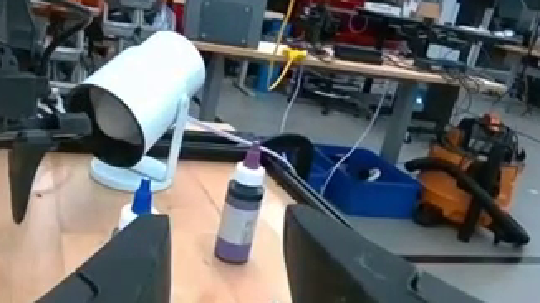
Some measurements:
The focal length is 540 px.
Query: Camera-to-surface at (120, 267) range, in mm? Number only.
Result: 73
Query: Camera-to-surface at (424, 101) range, in mm? Number only.
Result: 4055
Query: Camera-to-surface at (527, 60) range, in mm? Number only.
Result: 5322
